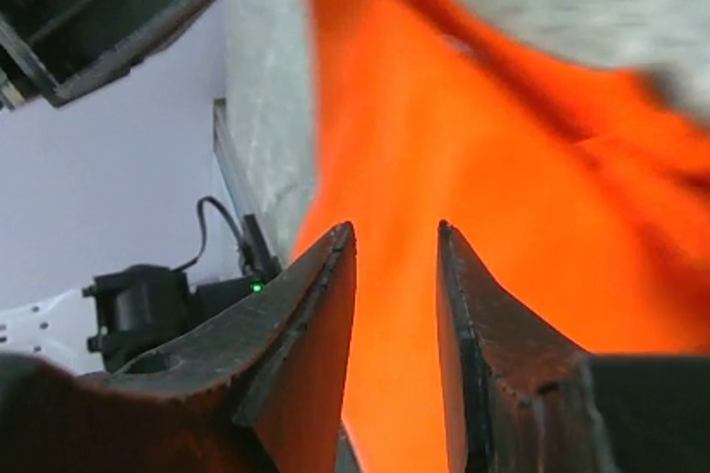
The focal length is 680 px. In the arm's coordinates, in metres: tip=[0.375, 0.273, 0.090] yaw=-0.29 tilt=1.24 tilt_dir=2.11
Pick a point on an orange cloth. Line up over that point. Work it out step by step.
Orange cloth: pixel (647, 240)
Spot straight below the gripper: (595, 212)
Gap right in the picture ≈ 0.015 m
Gap up in the picture ≈ -0.003 m
Picture right, in the arm's axes = (cos(yaw), sin(yaw)) = (cos(-0.29), sin(-0.29)) = (0.958, -0.286)
Picture up, in the arm's axes = (-sin(yaw), cos(yaw)) = (0.286, 0.958)
Move = gap right · picture right + gap up · picture up = 0.015 · (0.958, -0.286) + (-0.003) · (0.286, 0.958) = (0.014, -0.007) m
New position = tip + move = (0.375, 0.273) + (0.014, -0.007) = (0.389, 0.266) m
Length of the move = √(0.014² + (-0.007)²) = 0.016 m
Lined up before moving (within 0.02 m)? 0.016 < 0.02, so yes
